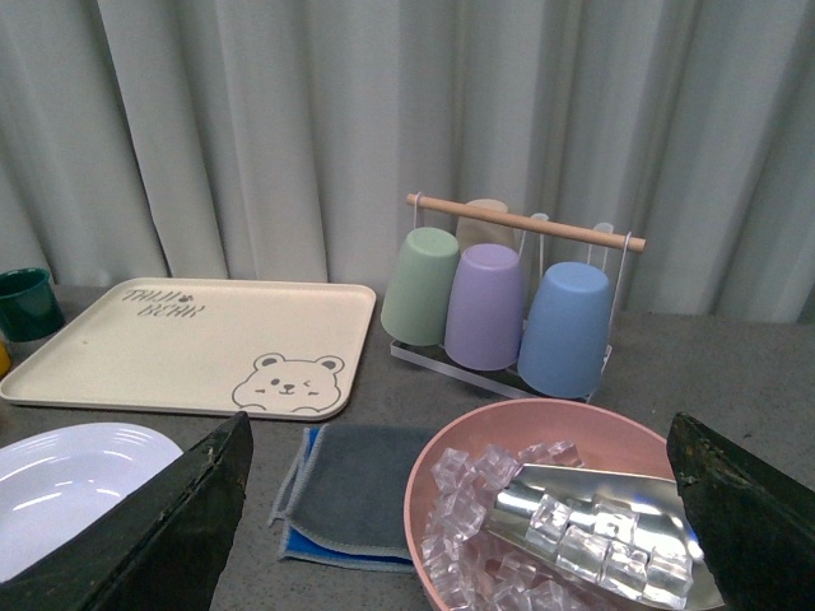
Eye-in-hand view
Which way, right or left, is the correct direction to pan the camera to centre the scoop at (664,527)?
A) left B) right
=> B
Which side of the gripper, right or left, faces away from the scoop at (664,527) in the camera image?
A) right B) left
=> B
